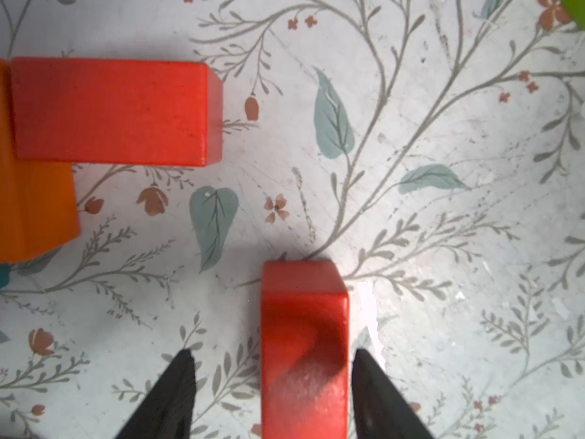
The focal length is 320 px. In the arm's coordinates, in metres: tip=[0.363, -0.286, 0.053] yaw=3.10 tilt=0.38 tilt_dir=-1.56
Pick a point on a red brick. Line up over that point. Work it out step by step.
Red brick: pixel (302, 344)
Spot straight below the gripper: (271, 353)
Offset right in the picture ≈ 0.010 m
Offset up in the picture ≈ 0.002 m
Picture right, in the arm's axes = (cos(yaw), sin(yaw)) = (cos(3.10), sin(3.10)) = (-0.999, 0.042)
Picture up, in the arm's axes = (-sin(yaw), cos(yaw)) = (-0.042, -0.999)
Move = offset right * picture right + offset up * picture up = 0.010 * (-0.999, 0.042) + 0.002 * (-0.042, -0.999) = (-0.010, -0.002) m
Goal = tip + move = (0.363, -0.286) + (-0.010, -0.002) = (0.353, -0.288) m
Distance to move = sqrt((-0.010)^2 + (-0.002)^2) = 0.010 m
Lined up to begin with (within 0.02 m)? 0.010 < 0.02, so yes
